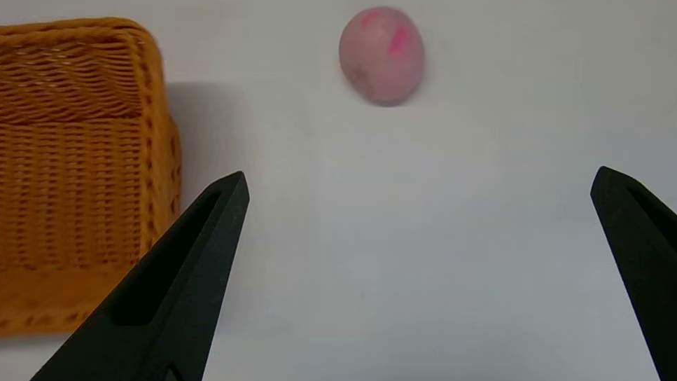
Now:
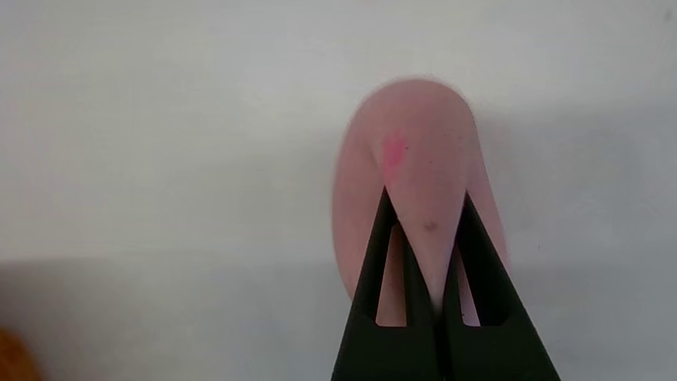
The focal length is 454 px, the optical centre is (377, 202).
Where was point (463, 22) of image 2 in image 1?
[402, 4]
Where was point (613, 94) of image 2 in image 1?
[472, 40]
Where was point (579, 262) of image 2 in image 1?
[455, 121]
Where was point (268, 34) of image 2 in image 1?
[307, 2]
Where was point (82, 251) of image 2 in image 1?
[191, 100]
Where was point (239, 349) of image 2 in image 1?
[268, 158]
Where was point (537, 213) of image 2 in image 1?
[434, 94]
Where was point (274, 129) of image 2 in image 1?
[304, 45]
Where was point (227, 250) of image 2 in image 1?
[271, 104]
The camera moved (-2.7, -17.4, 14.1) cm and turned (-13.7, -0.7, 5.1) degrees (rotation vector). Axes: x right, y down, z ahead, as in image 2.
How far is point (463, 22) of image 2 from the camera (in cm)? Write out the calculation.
Same point in image 1: (402, 4)
Lens distortion: small
With the camera's turn undone = (402, 4) rotated by (13.7, 0.7, -5.1) degrees = (386, -145)
Parallax in y = -145 - 22 = -167 px
Pixels from centre = -145 - 202 = -347 px
Depth = (focal length * move down - pixels from centre * move ahead) / parallax = (454 * (-17.4) - (-347) * 14.1) / (-167) = (-7899.6 - (-4892.7)) / (-167) = -3006.9 / (-167) = 18.0 cm
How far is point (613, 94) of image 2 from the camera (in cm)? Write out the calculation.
Same point in image 1: (472, 40)
Lens distortion: small
With the camera's turn undone = (472, 40) rotated by (13.7, 0.7, -5.1) degrees = (469, -107)
Parallax in y = -107 - 94 = -201 px
Pixels from centre = -107 - 202 = -309 px
Depth = (focal length * move down - pixels from centre * move ahead) / parallax = (454 * (-17.4) - (-309) * 14.1) / (-201) = (-7899.6 - (-4356.9)) / (-201) = -3542.7 / (-201) = 17.6 cm
